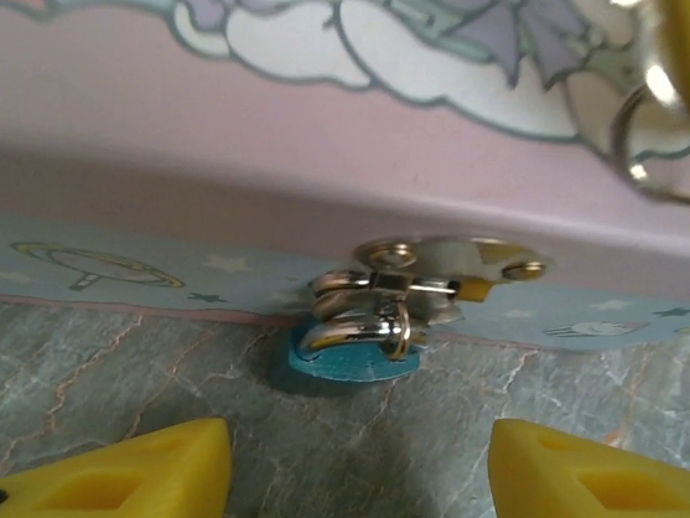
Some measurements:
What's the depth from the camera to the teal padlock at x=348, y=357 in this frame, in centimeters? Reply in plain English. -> The teal padlock at x=348, y=357 appears at a camera distance of 8.4 cm.
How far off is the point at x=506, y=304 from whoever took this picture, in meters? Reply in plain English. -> In camera coordinates, the point at x=506, y=304 has a depth of 0.076 m.
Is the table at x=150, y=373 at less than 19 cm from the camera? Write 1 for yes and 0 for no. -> 1
